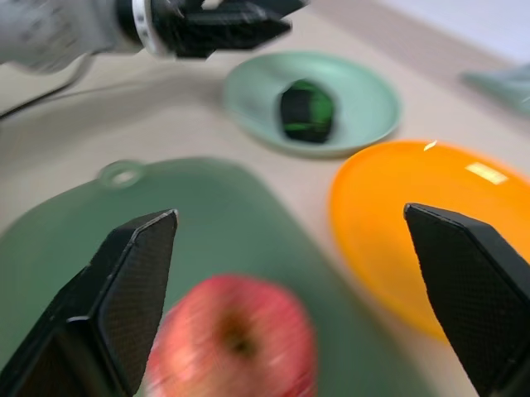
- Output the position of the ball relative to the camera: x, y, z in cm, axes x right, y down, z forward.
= (4.4, -8.5, 31.5)
